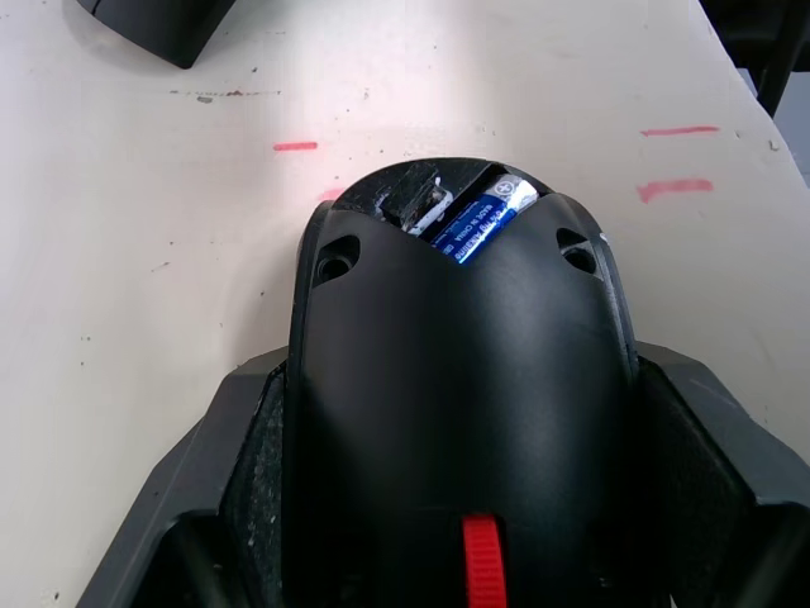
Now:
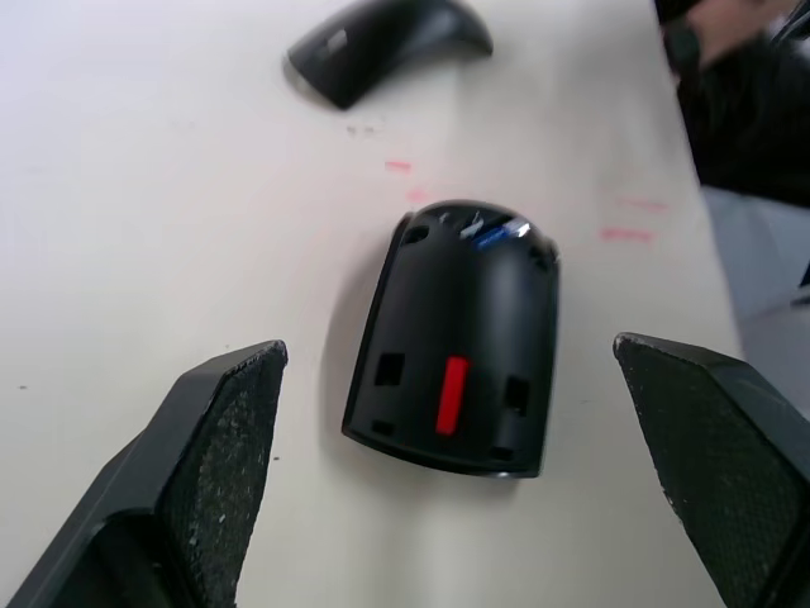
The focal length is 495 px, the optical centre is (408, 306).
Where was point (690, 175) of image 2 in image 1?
[730, 69]
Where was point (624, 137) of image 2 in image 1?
[621, 31]
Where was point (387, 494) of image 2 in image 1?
out of view
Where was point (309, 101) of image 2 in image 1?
[127, 63]
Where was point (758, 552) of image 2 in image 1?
on the gripper
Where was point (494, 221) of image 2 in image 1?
moved
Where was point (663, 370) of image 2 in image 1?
on the gripper
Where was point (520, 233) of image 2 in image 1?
moved
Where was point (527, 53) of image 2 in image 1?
out of view
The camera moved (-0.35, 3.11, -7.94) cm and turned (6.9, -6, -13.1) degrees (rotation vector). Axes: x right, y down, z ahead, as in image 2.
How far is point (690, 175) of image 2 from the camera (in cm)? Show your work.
Same point in image 1: (730, 69)
Lens distortion: small
Without the rotation = (730, 69) rotated by (-6.9, 6, 13.1) degrees = (835, 209)
Parallax in x = 835 − 690 = 145 px
Pixels from centre = 835 − 408 = 427 px
Depth = (focal length × move right − pixels from centre × move ahead) ÷ parallax = (495 × (-0.35) − 427 × (-7.94)) ÷ 145 = (-173.25 − (-3390.38)) ÷ 145 = 3217.13 ÷ 145 = 22.2 cm
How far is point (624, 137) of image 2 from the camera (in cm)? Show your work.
Same point in image 1: (621, 31)
Lens distortion: small
Without the rotation = (621, 31) rotated by (-6.9, 6, 13.1) degrees = (724, 151)
Parallax in x = 724 − 624 = 100 px
Pixels from centre = 724 − 408 = 316 px
Depth = (focal length × move right − pixels from centre × move ahead) ÷ parallax = (495 × (-0.35) − 316 × (-7.94)) ÷ 100 = (-173.25 − (-2509.04)) ÷ 100 = 2335.79 ÷ 100 = 23.4 cm
